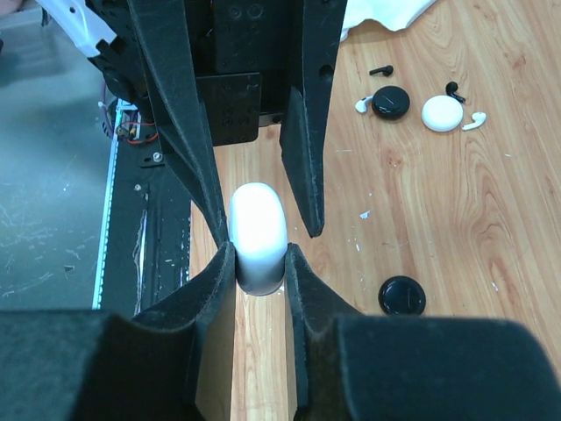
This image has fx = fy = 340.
Question: distance the surface at <40, 165> and the surface at <163, 122>
(1) 303 millimeters
(2) 461 millimeters
Answer: (2)

Question: Who's closer to the camera, the white charging case at <256, 223> or the earbuds at <476, 116>?
(1) the earbuds
(2) the white charging case
Answer: (2)

Question: What's the distance to the surface at <40, 165> from the camera position?
(1) 524 millimeters
(2) 1148 millimeters
Answer: (1)

Question: What depth does the camera see the surface at <298, 242> at?
(1) 758 millimeters
(2) 234 millimeters
(3) 421 millimeters
Answer: (3)

Question: Quick one: depth of the surface at <163, 122>?
(1) 181 millimeters
(2) 385 millimeters
Answer: (1)

Question: please estimate depth for the surface at <447, 267>
(1) 384 millimeters
(2) 584 millimeters
(3) 889 millimeters
Answer: (1)

Question: is the surface at <213, 116> behind the surface at <390, 174> depth-wise
(1) Yes
(2) No
Answer: (2)

Question: Tell me the distance from the viewpoint to the surface at <439, 216>.
(1) 405 millimeters
(2) 265 millimeters
Answer: (1)

